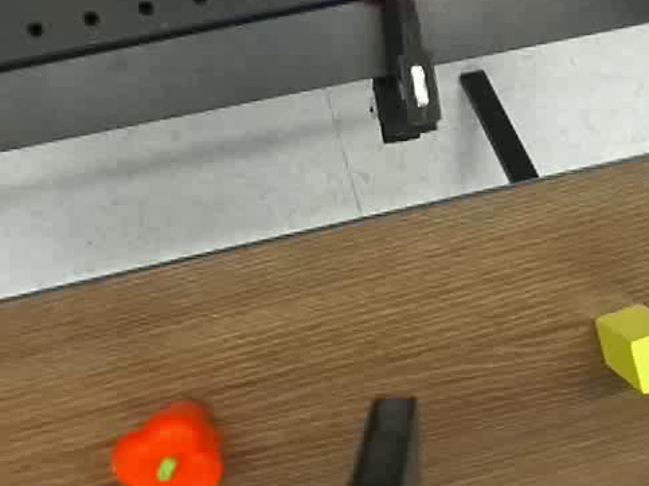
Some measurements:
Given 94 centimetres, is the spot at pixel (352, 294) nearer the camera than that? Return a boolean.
true
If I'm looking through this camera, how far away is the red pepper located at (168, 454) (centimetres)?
about 46.0 centimetres
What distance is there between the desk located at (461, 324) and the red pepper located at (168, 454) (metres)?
about 0.167 metres
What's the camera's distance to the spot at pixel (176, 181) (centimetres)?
about 124.1 centimetres
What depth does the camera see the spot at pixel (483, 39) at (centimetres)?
about 53.5 centimetres
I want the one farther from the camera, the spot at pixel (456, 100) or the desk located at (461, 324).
the spot at pixel (456, 100)
